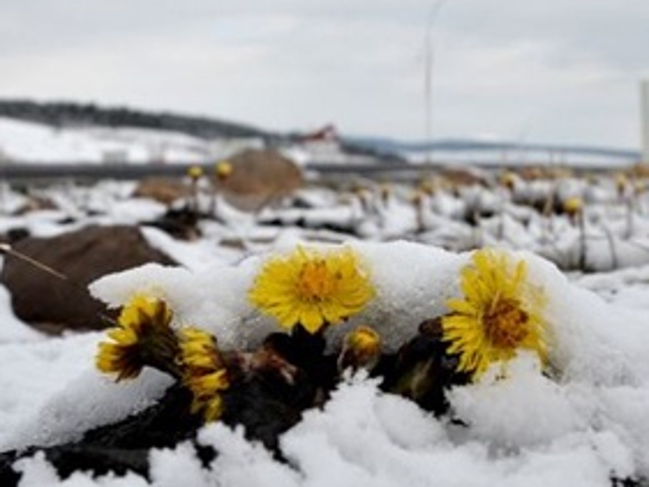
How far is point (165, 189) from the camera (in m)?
5.875
